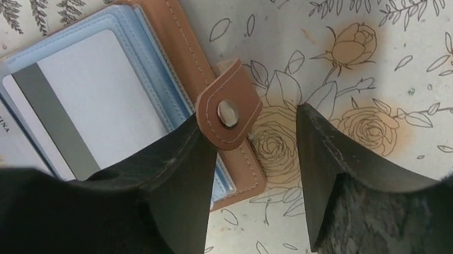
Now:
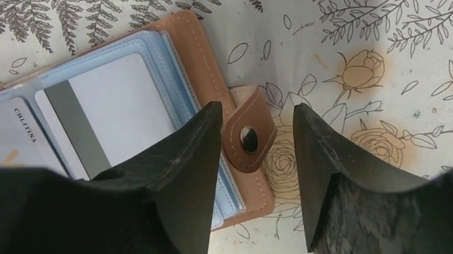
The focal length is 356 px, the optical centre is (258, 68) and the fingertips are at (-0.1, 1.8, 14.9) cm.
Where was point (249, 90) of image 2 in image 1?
[230, 63]
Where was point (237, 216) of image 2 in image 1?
[228, 197]
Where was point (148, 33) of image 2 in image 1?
[119, 8]
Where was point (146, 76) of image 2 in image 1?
[120, 54]
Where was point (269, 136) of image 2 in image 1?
[252, 112]
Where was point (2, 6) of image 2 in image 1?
out of view
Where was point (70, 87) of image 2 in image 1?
[39, 71]
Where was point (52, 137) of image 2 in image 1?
[25, 126]
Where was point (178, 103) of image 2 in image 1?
[158, 81]
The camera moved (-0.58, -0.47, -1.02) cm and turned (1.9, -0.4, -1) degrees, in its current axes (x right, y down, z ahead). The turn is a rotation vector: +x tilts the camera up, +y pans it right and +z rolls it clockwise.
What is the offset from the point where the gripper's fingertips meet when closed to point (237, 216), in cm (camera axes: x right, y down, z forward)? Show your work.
In image 1: (228, 197)
Lens distortion: too large to triangulate
Depth: about 16.9 cm
Right of the camera = (x - centre x) * depth / focal length = (237 - 258) * 16.9 / 356 = -1.0 cm
Down from the camera = (y - centre y) * depth / focal length = (216 - 68) * 16.9 / 356 = 7.0 cm
From the fingertips = (right, down, depth) - fingertips = (-1.0, 7.0, 16.9) - (-0.1, 1.8, 14.9) = (-0.9, 5.2, 2.0) cm
Is that point where the fingertips would close? no
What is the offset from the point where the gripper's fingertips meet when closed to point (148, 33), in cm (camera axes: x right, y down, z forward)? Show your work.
In image 1: (119, 8)
Lens distortion: small
Without the rotation = (119, 8) rotated by (-1.9, 0.4, 1) degrees = (124, 18)
Disparity in x = 124 - 148 = -24 px
Pixels from centre = 124 - 258 = -134 px
Depth = (focal length * move right - pixels from centre * move ahead) / disparity = (356 * (-0.58) - (-134) * (-1.02)) / (-24) = (-206.48 - 136.68) / (-24) = -343.16 / (-24) = 14.3 cm
Right of the camera = (x - centre x) * depth / focal length = (148 - 258) * 14.3 / 356 = -4.4 cm
Down from the camera = (y - centre y) * depth / focal length = (33 - 68) * 14.3 / 356 = -1.4 cm
From the fingertips = (right, down, depth) - fingertips = (-4.4, -1.4, 14.3) - (-0.1, 1.8, 14.9) = (-4.3, -3.2, -0.6) cm
Is that point where the fingertips would close? no
